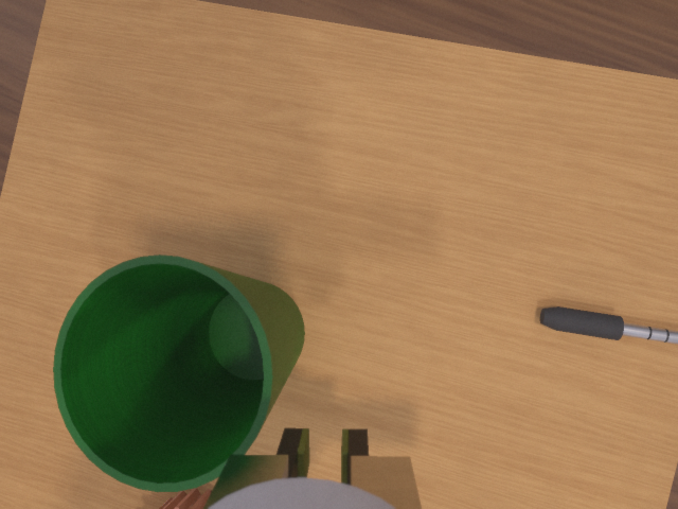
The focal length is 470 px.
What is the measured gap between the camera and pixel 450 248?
0.24 m

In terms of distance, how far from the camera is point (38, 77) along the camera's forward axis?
0.28 metres

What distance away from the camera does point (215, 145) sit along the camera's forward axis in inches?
10.49

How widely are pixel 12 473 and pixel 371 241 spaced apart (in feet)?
0.84

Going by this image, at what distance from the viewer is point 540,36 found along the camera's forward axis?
0.24 m

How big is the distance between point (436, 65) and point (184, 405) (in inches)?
8.33

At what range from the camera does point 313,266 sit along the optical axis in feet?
0.84

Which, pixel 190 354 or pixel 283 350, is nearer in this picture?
pixel 283 350

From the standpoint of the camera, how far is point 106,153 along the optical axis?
0.908 ft

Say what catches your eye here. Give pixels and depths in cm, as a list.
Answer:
- cup (173, 368): 22.4 cm
- plug (602, 326): 22.2 cm

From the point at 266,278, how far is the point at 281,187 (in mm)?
51

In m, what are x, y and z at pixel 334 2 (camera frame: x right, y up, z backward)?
(-0.003, 0.139, -0.259)

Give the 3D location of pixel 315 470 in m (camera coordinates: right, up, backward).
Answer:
(-0.013, -0.116, -0.253)

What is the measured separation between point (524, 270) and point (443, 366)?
6.4 cm

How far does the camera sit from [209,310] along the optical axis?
25.4 cm

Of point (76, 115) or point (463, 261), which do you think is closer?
point (463, 261)

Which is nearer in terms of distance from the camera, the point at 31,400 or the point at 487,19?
the point at 487,19

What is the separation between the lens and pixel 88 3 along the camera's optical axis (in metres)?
0.28
